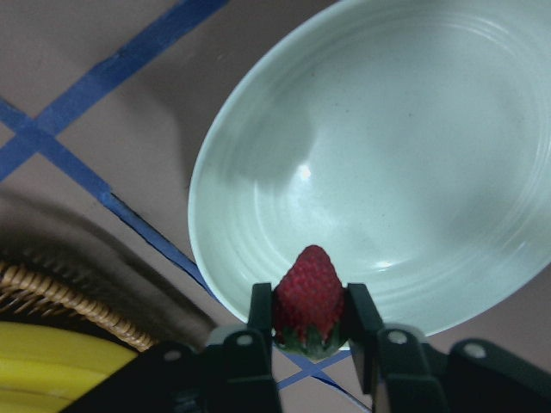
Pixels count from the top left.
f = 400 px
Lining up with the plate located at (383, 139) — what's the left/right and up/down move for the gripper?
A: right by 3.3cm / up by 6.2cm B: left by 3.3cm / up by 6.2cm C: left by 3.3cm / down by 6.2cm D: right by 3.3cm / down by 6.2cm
A
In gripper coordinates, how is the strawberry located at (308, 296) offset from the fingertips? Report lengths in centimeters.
left by 0.2cm / up by 1.2cm / back by 1.9cm
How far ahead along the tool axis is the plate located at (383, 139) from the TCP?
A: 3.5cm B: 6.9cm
A
